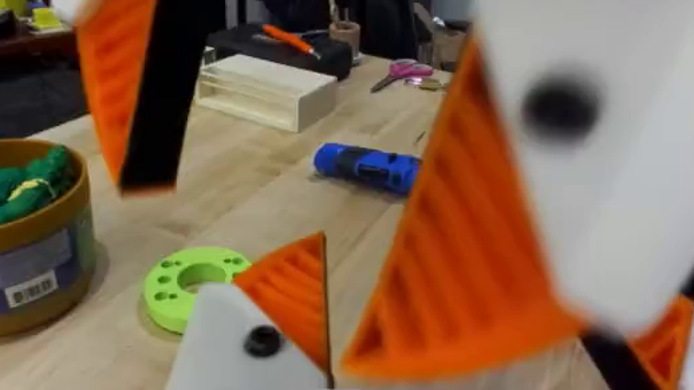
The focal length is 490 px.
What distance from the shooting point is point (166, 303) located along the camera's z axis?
351 millimetres

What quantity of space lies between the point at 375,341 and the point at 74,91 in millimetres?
3445

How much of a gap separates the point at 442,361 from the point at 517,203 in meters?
0.034

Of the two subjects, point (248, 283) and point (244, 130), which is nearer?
point (248, 283)

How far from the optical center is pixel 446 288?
0.341 ft

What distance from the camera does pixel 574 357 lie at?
14.70 inches

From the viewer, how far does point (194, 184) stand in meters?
0.541

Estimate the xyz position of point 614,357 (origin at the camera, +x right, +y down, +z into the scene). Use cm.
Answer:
(9.0, 5.5, 16.7)

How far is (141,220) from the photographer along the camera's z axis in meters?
0.472

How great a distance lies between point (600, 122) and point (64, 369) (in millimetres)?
360

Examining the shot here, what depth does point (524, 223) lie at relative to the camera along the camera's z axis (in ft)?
0.303

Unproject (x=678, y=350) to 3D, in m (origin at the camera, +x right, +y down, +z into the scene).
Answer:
(0.117, 0.055, 0.177)

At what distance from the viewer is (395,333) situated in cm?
11.1

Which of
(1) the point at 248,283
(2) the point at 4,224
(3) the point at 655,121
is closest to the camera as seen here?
(3) the point at 655,121

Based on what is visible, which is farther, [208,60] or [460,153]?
[208,60]

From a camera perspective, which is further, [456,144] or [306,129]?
[306,129]

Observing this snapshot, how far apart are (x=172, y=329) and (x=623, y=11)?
1.143 ft

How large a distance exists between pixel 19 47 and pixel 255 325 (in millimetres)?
1502

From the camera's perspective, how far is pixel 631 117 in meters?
0.068

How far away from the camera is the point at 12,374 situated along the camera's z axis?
310mm

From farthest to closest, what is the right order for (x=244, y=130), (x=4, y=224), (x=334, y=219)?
1. (x=244, y=130)
2. (x=334, y=219)
3. (x=4, y=224)

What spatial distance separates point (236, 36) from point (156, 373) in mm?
669

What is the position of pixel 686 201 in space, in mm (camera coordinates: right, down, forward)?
(46, 1, 68)
